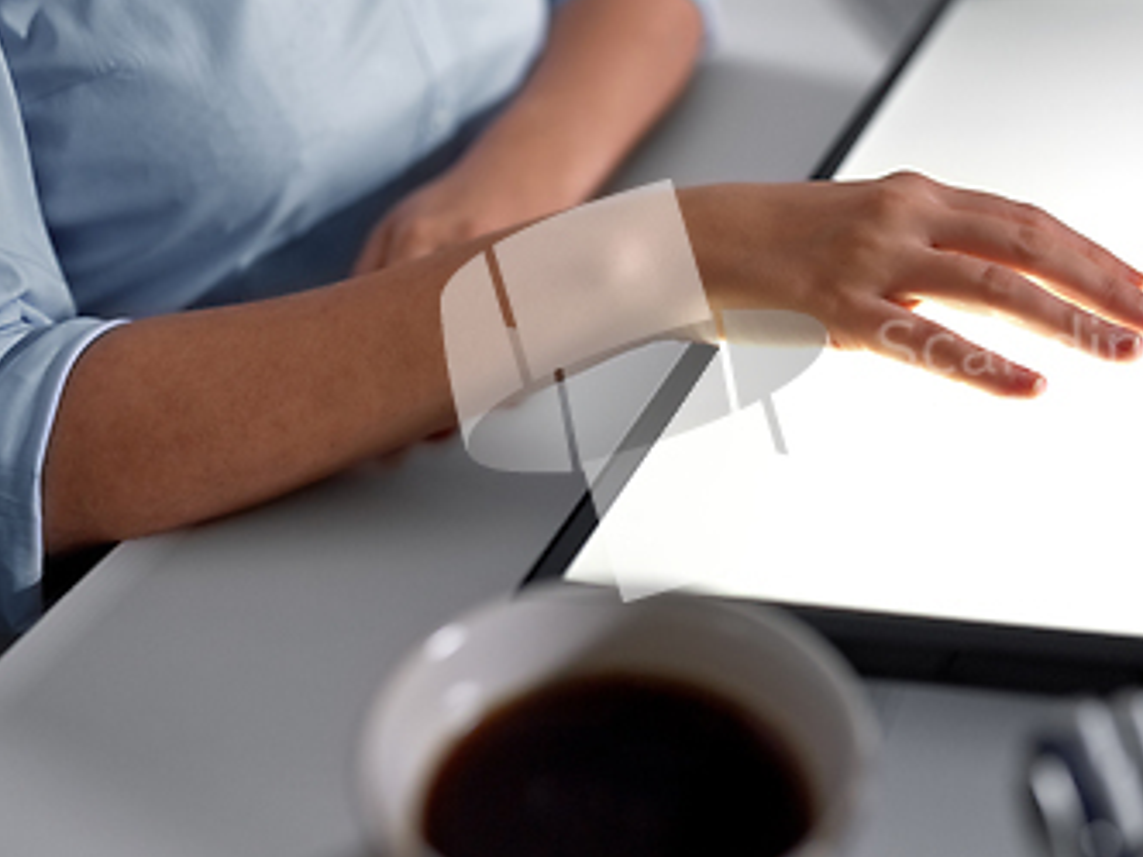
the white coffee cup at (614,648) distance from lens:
41.2 centimetres
